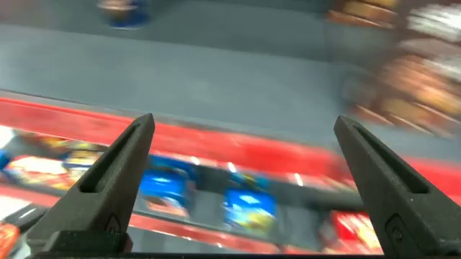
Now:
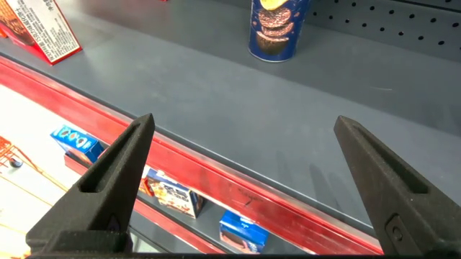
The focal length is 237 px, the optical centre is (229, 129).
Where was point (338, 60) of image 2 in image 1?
[190, 18]
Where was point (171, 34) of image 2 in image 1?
[34, 21]
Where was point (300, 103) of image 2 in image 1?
[151, 55]
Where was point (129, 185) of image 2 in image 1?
on the gripper
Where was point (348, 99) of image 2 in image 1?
[193, 45]
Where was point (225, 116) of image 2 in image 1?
[81, 77]
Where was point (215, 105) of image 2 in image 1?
[72, 70]
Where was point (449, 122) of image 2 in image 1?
[270, 47]
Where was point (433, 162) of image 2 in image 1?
[253, 76]
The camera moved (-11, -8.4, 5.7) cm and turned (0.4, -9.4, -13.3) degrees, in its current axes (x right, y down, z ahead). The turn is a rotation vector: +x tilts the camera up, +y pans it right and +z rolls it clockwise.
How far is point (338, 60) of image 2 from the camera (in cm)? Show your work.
Same point in image 1: (190, 18)
Lens distortion: small
Without the rotation = (190, 18) rotated by (-0.4, 9.4, 13.3) degrees = (255, 19)
Shift in x = 255 - 338 = -83 px
Pixels from centre = 255 - 229 = 26 px
Depth = (focal length * move right - pixels from centre * move ahead) / shift = (237 * (-11) - 26 * 5.7) / (-83) = (-2607 - 148.2) / (-83) = -2755.2 / (-83) = 33.2 cm
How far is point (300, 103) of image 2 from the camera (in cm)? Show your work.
Same point in image 1: (151, 55)
Lens distortion: small
Without the rotation = (151, 55) rotated by (-0.4, 9.4, 13.3) degrees = (210, 48)
Shift in x = 210 - 300 = -90 px
Pixels from centre = 210 - 229 = -19 px
Depth = (focal length * move right - pixels from centre * move ahead) / shift = (237 * (-11) - (-19) * 5.7) / (-90) = (-2607 - (-108.3)) / (-90) = -2498.7 / (-90) = 27.8 cm
